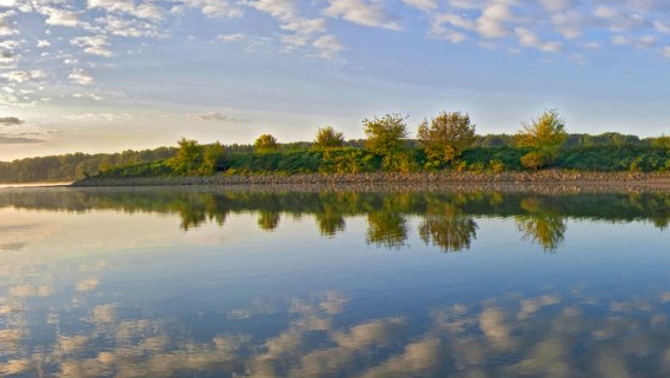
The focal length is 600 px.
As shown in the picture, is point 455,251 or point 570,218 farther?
point 570,218

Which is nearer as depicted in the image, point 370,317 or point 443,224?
point 370,317

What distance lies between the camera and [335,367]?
951cm

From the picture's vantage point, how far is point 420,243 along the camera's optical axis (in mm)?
23062

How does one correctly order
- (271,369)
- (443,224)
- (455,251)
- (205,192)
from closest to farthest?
1. (271,369)
2. (455,251)
3. (443,224)
4. (205,192)

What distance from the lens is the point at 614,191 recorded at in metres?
59.4

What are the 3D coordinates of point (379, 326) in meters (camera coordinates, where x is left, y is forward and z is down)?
(-0.88, 11.74, 2.68)

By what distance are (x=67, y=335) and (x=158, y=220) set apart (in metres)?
24.3

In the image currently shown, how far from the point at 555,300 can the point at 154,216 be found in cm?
3089

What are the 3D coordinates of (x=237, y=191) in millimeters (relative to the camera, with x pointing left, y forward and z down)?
(12604, 78907, 288)

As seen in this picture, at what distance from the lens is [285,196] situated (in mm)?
61910

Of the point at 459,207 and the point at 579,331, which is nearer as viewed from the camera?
the point at 579,331

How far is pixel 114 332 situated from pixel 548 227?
2056 centimetres

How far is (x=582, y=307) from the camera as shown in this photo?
41.7ft

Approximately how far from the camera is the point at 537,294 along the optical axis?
46.0ft

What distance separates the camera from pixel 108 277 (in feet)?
58.8

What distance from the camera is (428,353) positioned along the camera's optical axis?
10.00m

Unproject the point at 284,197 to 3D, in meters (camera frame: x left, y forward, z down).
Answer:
(4.92, 59.50, 0.80)

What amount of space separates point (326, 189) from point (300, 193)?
11.8 metres

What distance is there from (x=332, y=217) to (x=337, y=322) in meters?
23.2

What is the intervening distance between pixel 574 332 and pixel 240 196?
184 feet

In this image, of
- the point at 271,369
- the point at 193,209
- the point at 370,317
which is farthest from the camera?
the point at 193,209

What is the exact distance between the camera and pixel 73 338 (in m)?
11.8
